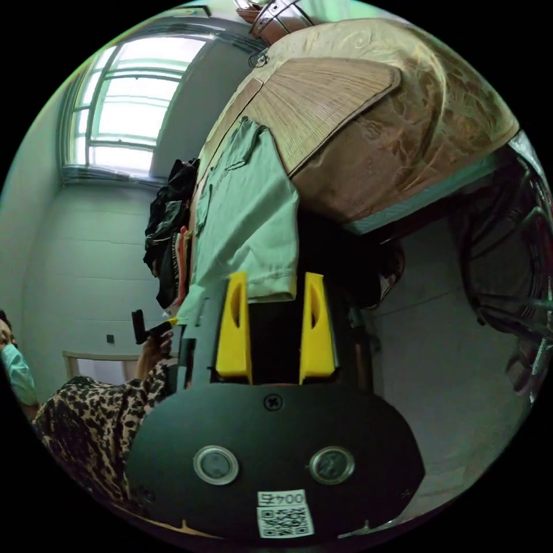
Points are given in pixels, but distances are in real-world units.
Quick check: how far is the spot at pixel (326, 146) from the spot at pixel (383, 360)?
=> Approx. 78 cm.
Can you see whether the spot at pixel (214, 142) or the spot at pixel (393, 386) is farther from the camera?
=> The spot at pixel (214, 142).
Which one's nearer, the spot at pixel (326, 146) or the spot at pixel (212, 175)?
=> The spot at pixel (326, 146).
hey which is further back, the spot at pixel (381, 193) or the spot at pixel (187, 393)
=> The spot at pixel (381, 193).
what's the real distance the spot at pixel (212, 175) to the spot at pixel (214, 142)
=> Approx. 52 cm.
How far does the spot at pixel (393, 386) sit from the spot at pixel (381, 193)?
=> Approx. 76 cm.
